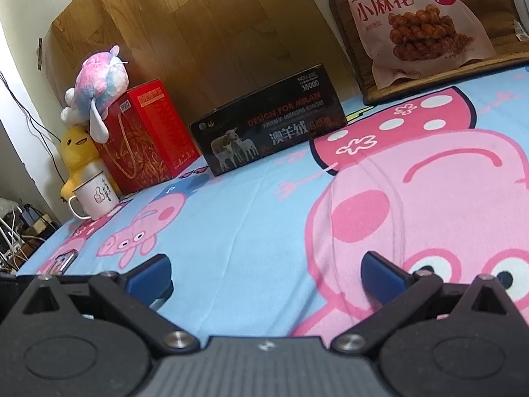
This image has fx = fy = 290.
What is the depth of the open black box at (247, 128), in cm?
39.2
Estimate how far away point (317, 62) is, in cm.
50.6
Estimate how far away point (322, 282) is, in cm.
15.6
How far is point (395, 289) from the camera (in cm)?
10.0
